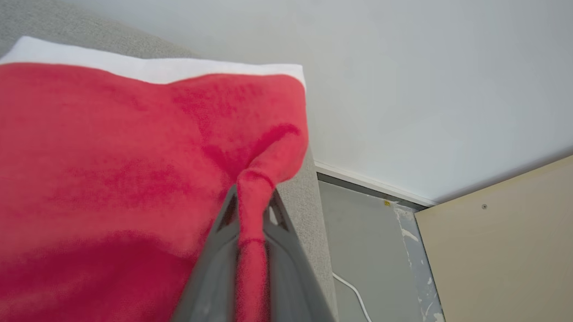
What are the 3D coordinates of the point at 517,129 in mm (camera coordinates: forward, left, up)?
(597, -486, 65)

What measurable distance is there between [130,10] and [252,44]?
16.8cm

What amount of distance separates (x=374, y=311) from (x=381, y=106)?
47.1 cm

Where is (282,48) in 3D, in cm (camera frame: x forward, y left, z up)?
(40.9, 0.7, 16.6)

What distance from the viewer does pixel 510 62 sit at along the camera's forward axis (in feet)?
1.515

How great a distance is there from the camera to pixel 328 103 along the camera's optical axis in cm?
50.2

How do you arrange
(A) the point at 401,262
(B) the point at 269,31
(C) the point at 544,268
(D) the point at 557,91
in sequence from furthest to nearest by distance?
1. (A) the point at 401,262
2. (C) the point at 544,268
3. (D) the point at 557,91
4. (B) the point at 269,31

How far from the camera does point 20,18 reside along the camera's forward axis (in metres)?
0.174

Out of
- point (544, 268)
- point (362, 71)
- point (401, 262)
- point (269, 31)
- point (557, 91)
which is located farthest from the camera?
point (401, 262)

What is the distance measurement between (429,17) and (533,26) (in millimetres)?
163

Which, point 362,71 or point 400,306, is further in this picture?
point 400,306

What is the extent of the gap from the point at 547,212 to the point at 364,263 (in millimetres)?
427

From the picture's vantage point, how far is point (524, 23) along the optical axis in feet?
1.342

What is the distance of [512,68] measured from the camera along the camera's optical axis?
472 millimetres

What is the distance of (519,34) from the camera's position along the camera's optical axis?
0.423m

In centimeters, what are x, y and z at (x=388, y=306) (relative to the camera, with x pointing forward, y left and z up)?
(65.2, -25.3, -36.0)

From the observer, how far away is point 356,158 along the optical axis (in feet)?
2.117

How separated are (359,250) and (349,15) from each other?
0.552 meters

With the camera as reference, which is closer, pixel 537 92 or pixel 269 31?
pixel 269 31

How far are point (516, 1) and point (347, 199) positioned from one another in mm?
516

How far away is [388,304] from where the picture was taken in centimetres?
65.6

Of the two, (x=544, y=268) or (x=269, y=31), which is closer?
(x=269, y=31)

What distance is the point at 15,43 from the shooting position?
0.525ft
